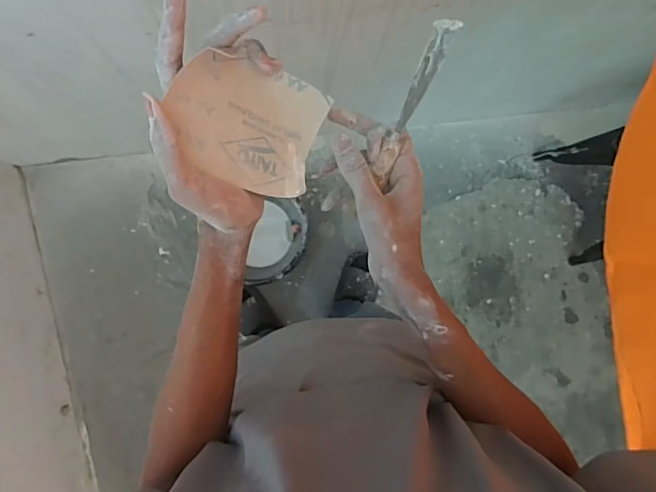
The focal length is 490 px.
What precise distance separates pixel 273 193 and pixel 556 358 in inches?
57.36

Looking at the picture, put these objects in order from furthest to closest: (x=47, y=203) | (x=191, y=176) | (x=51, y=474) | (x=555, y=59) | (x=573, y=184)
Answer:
1. (x=573, y=184)
2. (x=47, y=203)
3. (x=51, y=474)
4. (x=555, y=59)
5. (x=191, y=176)

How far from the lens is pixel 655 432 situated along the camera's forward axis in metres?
0.621

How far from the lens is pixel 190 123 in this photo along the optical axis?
0.340 meters

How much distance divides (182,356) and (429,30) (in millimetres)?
697

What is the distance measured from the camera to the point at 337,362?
0.513 metres

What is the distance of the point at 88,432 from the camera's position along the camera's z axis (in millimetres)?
1453

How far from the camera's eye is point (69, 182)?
1.426 m

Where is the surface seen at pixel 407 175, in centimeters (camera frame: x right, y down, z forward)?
(6.8, -5.9, 41.6)

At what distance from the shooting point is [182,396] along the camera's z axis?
1.339ft

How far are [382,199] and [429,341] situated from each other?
0.137 metres

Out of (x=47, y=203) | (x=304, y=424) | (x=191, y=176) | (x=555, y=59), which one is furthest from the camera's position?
(x=47, y=203)

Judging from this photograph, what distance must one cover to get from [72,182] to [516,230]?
136.1 centimetres

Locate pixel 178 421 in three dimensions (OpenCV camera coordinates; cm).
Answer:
(-12.7, 14.9, 40.8)

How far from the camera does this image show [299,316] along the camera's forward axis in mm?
1503

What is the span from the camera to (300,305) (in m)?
1.499

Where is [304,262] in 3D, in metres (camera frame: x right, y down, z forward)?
(-0.071, 0.050, 1.481)

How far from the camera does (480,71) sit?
112.5 cm

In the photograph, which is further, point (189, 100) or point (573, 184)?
point (573, 184)

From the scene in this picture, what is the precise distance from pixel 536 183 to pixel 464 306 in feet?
1.469

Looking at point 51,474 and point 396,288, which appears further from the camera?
point 51,474

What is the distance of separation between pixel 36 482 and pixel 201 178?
4.148ft

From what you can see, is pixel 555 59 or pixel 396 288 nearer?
pixel 396 288
